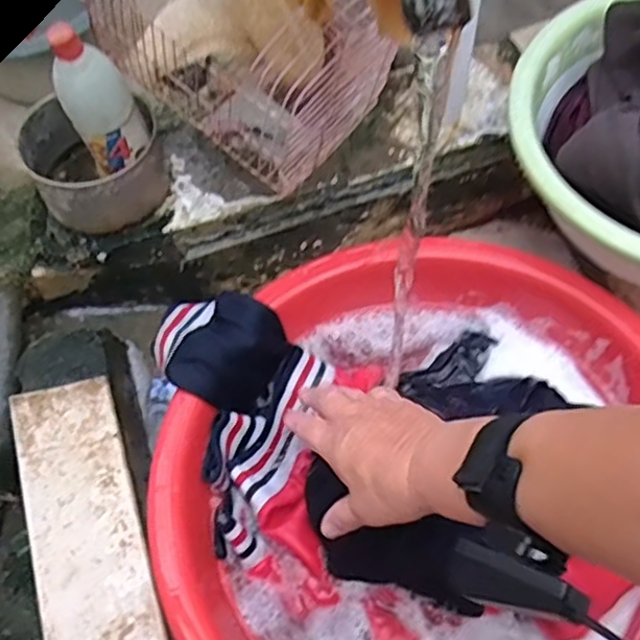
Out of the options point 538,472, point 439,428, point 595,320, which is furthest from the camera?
point 595,320

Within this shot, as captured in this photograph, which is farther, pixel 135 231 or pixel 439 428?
pixel 135 231

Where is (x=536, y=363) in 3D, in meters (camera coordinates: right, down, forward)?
(0.207, 0.042, 0.653)

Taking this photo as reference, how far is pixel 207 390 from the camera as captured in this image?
585 millimetres

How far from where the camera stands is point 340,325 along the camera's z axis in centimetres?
67.5

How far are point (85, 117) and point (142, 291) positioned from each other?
0.223 metres

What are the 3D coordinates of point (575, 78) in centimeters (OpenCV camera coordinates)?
(25.2, -23.7, 67.4)

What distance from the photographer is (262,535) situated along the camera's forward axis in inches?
22.88

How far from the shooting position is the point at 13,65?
889 mm

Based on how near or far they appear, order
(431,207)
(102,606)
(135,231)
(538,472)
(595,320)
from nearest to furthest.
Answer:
1. (538,472)
2. (102,606)
3. (595,320)
4. (135,231)
5. (431,207)

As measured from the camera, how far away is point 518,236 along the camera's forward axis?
0.832m

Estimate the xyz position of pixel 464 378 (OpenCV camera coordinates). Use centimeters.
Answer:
(13.8, 5.6, 65.5)

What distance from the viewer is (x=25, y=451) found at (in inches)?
23.84

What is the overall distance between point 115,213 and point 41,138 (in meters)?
0.119

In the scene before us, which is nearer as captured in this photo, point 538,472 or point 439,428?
point 538,472

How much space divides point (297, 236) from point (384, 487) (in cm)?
38.1

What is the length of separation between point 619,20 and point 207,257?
18.08 inches

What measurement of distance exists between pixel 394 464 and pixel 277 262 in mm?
390

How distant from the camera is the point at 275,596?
0.564 meters

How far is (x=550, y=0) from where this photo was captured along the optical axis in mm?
985

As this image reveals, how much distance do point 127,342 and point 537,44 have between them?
20.83 inches

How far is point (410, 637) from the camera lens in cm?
54.8

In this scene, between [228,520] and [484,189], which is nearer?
[228,520]
